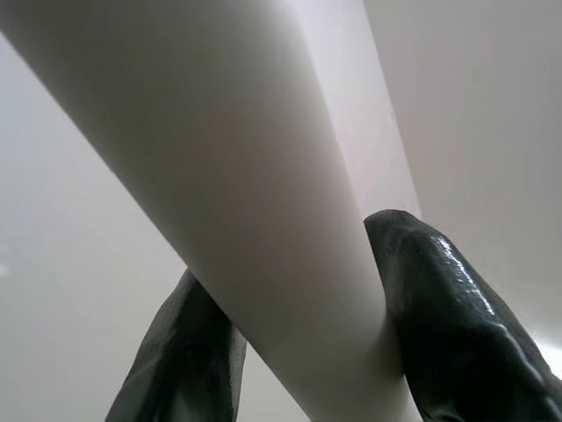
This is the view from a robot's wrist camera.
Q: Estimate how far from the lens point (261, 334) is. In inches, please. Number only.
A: 2.4
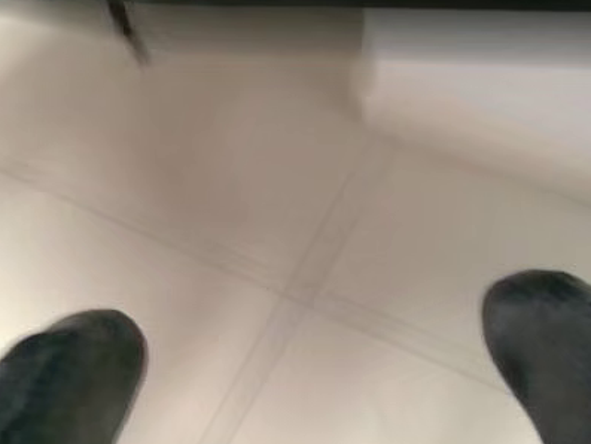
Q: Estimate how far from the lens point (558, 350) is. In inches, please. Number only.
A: 3.1
